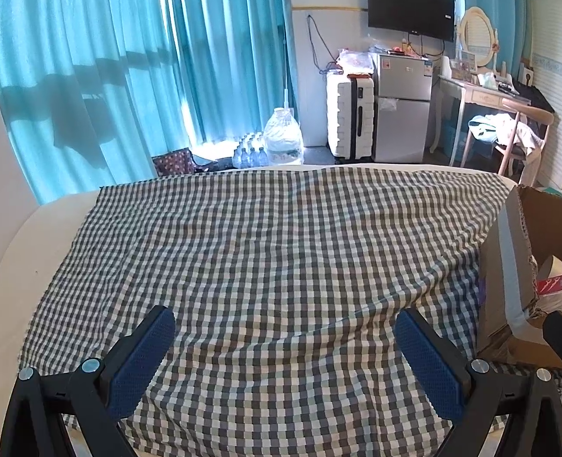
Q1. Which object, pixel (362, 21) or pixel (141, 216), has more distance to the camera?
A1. pixel (362, 21)

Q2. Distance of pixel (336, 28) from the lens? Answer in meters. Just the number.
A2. 1.52

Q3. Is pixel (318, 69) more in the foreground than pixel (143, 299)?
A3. no

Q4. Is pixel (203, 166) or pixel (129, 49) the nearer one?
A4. pixel (129, 49)

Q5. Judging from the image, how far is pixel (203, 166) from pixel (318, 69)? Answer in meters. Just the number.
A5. 1.13

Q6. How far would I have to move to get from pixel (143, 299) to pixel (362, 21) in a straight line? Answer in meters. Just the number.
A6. 2.10

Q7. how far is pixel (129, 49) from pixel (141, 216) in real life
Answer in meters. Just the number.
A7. 1.40

